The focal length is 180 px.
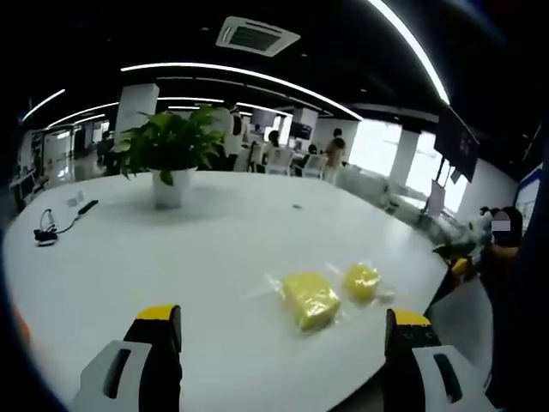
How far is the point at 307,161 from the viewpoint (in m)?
3.255

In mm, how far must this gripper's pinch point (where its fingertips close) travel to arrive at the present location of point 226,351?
154

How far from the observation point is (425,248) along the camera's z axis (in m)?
0.664

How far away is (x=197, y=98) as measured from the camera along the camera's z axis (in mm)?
4503

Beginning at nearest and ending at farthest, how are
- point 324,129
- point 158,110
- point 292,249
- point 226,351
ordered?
point 226,351 → point 292,249 → point 158,110 → point 324,129

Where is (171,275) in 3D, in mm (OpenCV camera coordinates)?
(-206, 96, 277)

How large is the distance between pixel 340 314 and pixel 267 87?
226.80 inches

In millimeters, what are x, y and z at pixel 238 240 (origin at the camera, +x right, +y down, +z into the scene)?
(-110, 42, 437)

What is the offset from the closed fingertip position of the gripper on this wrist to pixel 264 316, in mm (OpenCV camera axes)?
(-28, 96, 136)

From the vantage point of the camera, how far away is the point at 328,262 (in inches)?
17.12

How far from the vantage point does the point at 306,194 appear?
3.167 feet

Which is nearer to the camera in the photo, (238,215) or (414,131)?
(238,215)

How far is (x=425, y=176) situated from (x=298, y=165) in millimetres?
3308

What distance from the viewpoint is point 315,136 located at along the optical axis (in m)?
6.341

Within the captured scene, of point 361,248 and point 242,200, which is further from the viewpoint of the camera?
point 242,200

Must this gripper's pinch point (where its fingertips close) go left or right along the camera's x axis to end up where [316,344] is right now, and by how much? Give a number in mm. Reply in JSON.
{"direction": "right", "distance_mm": 52}

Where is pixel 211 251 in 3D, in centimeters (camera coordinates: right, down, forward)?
(-15.8, 6.2, 37.3)

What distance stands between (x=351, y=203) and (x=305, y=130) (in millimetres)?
3236

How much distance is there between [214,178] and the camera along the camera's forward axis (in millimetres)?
890

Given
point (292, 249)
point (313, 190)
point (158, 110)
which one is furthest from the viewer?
point (158, 110)

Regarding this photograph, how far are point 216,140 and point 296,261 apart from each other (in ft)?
1.628

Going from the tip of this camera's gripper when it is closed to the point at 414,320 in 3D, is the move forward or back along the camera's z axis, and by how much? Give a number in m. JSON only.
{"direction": "back", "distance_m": 0.049}

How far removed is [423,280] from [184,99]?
6.998 metres

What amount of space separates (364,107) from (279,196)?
475.8 centimetres

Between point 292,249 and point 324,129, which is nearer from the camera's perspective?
point 292,249

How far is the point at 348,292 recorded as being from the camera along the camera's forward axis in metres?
0.346

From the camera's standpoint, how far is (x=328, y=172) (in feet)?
11.859
